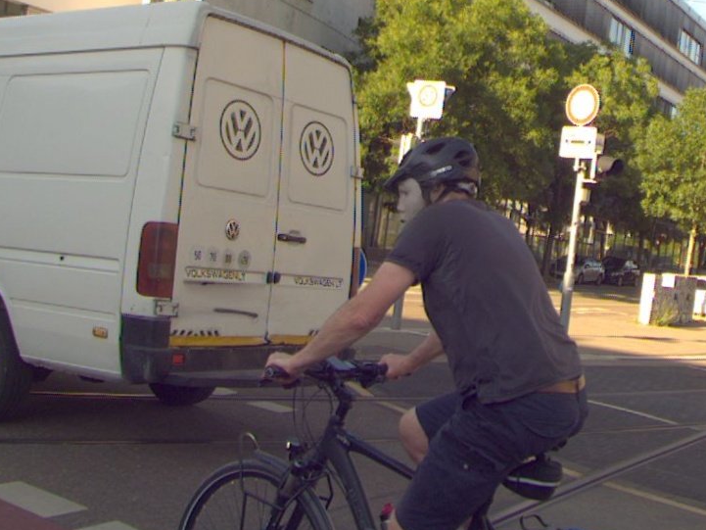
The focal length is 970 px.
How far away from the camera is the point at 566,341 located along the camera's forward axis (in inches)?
94.8

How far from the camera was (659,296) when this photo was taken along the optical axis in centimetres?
2654

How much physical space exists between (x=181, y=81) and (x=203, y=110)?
9.8 inches

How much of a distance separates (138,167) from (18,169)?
1.10 meters

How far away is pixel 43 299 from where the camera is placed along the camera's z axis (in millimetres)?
5873

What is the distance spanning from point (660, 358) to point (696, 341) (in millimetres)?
6516

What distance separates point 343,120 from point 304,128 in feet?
1.25

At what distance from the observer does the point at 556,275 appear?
8.07 feet

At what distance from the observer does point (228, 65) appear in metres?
5.37

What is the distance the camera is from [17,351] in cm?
598

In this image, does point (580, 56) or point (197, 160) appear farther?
point (580, 56)

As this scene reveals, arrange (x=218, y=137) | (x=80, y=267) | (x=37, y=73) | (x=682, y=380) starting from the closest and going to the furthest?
1. (x=218, y=137)
2. (x=80, y=267)
3. (x=37, y=73)
4. (x=682, y=380)

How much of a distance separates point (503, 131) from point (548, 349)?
104 feet

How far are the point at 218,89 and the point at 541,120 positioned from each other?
34755 millimetres

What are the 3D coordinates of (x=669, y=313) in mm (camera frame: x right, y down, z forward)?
(9126, 1337, 27079)

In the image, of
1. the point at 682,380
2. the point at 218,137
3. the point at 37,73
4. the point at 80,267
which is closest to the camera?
the point at 218,137

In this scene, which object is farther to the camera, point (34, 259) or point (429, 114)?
point (429, 114)

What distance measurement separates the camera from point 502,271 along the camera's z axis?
8.11 ft

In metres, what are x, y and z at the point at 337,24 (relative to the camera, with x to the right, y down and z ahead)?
(-0.55, -9.22, 38.54)

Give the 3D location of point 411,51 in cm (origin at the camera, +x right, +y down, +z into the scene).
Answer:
(196, -668, 3113)

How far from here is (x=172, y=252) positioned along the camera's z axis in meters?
5.28

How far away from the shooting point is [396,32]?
32015 millimetres
